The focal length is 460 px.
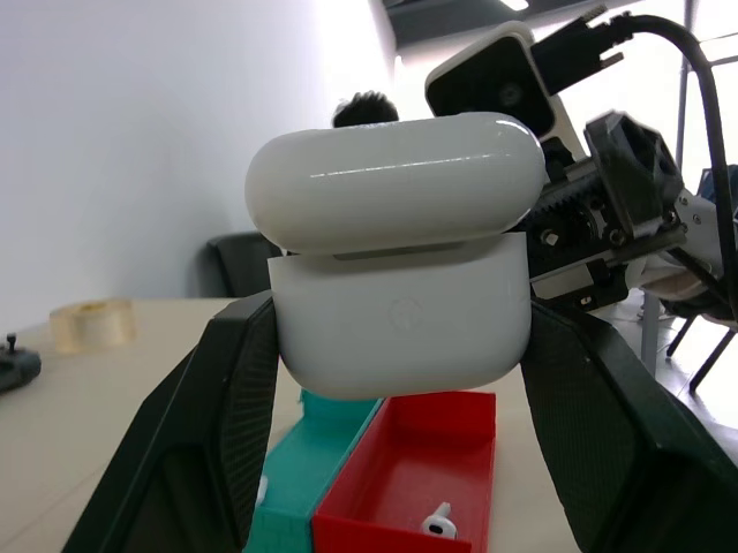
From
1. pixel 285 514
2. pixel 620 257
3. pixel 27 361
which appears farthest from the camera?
pixel 27 361

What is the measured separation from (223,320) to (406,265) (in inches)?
1.36

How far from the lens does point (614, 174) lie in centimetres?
13.5

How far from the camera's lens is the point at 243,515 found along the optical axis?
7.0 centimetres

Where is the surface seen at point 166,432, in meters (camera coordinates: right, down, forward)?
(-0.027, 0.021, 0.061)

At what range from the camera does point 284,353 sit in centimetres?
9.1

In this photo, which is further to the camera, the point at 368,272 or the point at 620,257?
the point at 620,257

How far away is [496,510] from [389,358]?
26.2cm

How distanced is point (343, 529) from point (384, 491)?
0.083m

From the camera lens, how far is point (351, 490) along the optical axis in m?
0.280

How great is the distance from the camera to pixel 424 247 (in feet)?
0.281

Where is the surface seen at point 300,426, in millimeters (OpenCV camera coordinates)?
(-59, 129, 395)

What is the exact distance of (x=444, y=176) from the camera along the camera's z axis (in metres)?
0.073

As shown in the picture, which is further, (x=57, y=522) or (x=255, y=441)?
(x=57, y=522)

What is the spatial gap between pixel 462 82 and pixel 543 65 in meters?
0.032

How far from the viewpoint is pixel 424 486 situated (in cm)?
30.6

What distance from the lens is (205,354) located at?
0.229 ft

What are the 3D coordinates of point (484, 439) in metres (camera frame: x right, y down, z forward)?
(0.091, 0.125, 0.351)

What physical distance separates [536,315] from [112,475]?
75 mm

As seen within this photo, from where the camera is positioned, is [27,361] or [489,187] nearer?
[489,187]

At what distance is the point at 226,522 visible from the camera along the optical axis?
0.066 metres

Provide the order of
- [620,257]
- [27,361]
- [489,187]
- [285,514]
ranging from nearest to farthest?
[489,187], [620,257], [285,514], [27,361]

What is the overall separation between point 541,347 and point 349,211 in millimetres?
45
